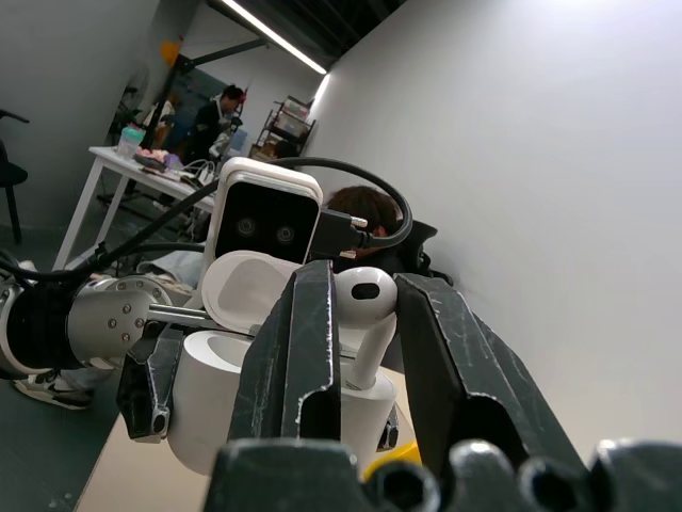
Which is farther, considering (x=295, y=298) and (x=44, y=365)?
(x=44, y=365)

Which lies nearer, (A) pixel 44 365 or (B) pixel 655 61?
(A) pixel 44 365

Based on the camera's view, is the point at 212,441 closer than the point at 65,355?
Yes

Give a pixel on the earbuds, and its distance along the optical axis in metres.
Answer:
(359,312), 0.098 metres

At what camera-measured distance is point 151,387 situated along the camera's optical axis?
0.386 feet

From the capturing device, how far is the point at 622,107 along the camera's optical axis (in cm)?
100.5

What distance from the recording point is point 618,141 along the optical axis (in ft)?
3.20

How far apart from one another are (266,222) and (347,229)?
0.05 m

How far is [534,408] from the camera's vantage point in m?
0.06

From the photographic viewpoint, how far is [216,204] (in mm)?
182

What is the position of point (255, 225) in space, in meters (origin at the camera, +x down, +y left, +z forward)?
(-0.012, 0.034, 0.177)

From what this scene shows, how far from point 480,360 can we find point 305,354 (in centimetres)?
2.7

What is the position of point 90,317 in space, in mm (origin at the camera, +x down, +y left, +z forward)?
(38, 148, 251)

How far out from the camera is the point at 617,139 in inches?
38.68

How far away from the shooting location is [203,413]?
111 mm

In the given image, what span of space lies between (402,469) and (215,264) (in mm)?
125

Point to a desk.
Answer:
(116, 160)

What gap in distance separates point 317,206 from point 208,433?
0.10 metres

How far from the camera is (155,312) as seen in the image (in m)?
0.15
